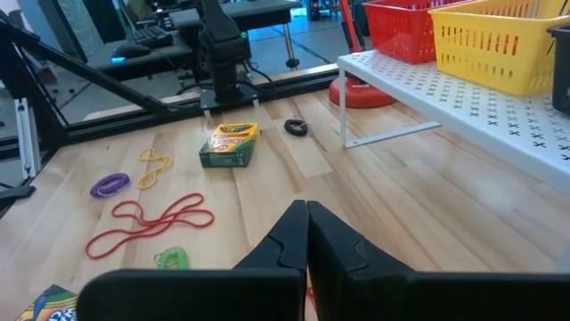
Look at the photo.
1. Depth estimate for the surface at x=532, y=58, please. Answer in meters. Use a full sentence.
The surface at x=532, y=58 appears at a camera distance of 0.200m.
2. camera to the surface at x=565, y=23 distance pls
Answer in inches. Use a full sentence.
The surface at x=565, y=23 sits 7.1in from the camera.
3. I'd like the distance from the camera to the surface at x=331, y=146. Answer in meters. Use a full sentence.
The distance from the camera to the surface at x=331, y=146 is 0.459m.
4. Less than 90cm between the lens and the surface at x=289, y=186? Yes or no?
yes
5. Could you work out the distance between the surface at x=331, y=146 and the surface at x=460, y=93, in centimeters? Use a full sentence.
The real-world distance between the surface at x=331, y=146 and the surface at x=460, y=93 is approximately 23.1cm.
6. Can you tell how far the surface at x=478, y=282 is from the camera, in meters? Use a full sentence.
Seen from the camera, the surface at x=478, y=282 lies at a depth of 0.034m.
